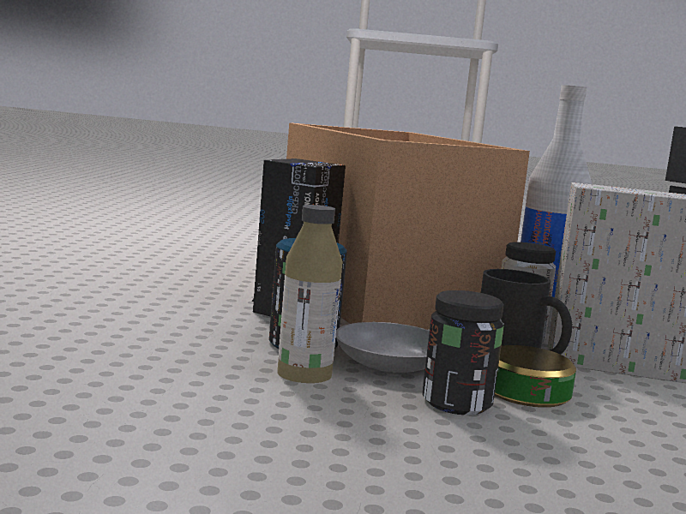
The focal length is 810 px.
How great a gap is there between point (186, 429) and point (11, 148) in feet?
7.59

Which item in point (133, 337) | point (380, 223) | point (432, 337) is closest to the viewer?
point (432, 337)

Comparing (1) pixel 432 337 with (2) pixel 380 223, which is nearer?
(1) pixel 432 337

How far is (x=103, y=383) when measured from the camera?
0.71 metres

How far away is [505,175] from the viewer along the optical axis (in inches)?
38.15

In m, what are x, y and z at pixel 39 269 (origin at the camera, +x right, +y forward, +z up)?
(-0.407, 1.088, -0.017)

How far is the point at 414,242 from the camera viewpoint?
0.94m

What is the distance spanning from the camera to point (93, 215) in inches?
60.84

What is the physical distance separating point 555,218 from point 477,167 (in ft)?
0.39

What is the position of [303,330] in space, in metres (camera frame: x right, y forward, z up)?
(-0.036, 0.743, -0.067)

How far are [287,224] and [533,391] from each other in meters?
0.35

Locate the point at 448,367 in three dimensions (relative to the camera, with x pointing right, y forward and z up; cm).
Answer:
(9.1, 70.0, -9.5)

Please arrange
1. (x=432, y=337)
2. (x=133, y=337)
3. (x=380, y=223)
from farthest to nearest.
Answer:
(x=380, y=223), (x=133, y=337), (x=432, y=337)

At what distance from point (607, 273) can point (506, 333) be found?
128 mm

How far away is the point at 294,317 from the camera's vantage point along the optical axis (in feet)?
2.44

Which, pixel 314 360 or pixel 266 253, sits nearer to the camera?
pixel 314 360

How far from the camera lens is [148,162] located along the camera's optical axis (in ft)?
8.67

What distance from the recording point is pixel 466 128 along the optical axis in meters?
2.74

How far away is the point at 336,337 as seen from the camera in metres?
0.81

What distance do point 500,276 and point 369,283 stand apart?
0.486ft

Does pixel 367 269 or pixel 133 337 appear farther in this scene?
pixel 367 269

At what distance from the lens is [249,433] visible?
631 millimetres

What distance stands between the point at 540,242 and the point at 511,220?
45mm
